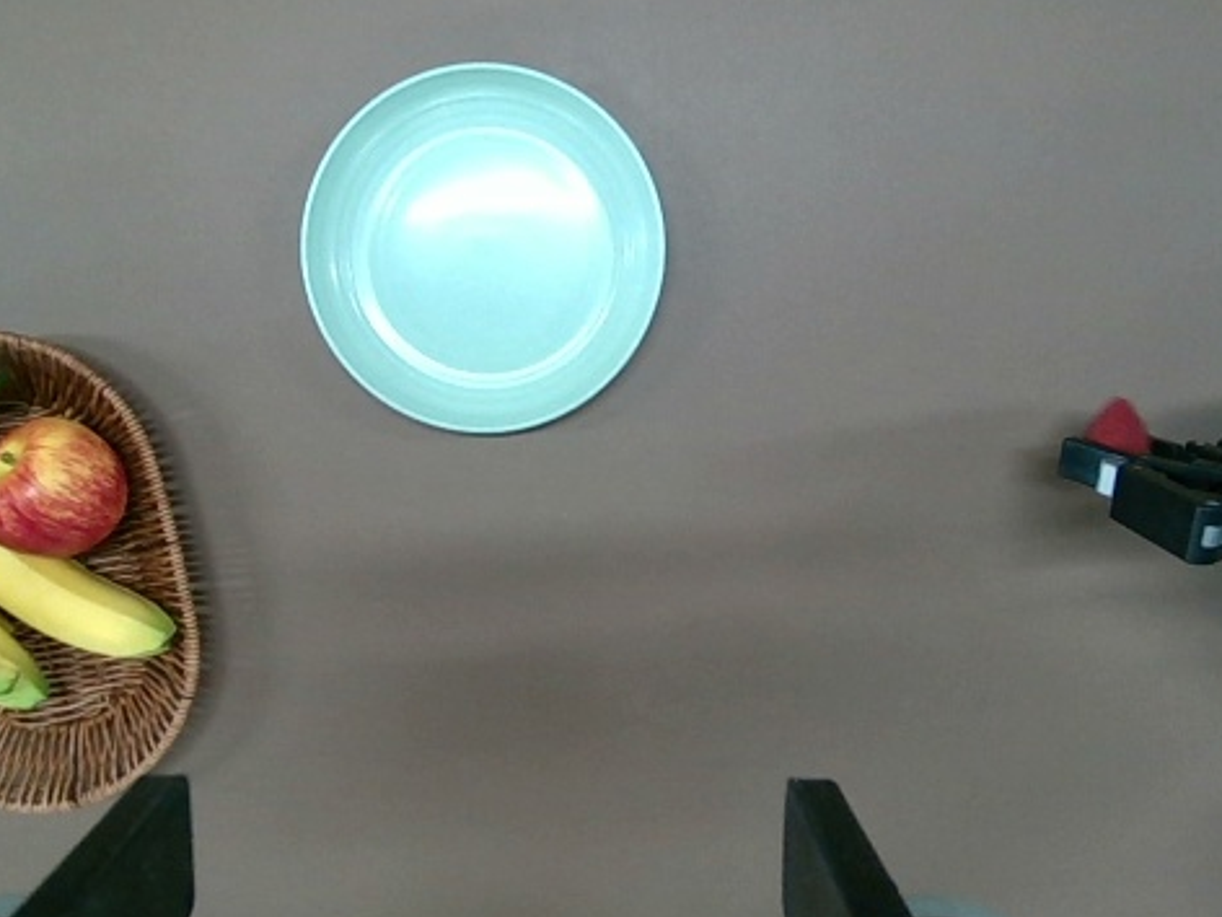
(1) If the plate at (485,239) and the apple were each packed in a box cut exactly to size, which box would the plate at (485,239) go into, the smaller box or the bigger box?
Solution: the bigger box
(2) If the apple were slid straight up to the top edge of the photo, would it still be in the left half?
Solution: yes
(3) Is the arm less likely to bump nearby things while moving the apple than while moving the plate at (485,239)?
Solution: yes
(4) If x were measured rightward from the left edge, which of the apple and the image centre would have the higher x, the object or the centre?
Solution: the centre
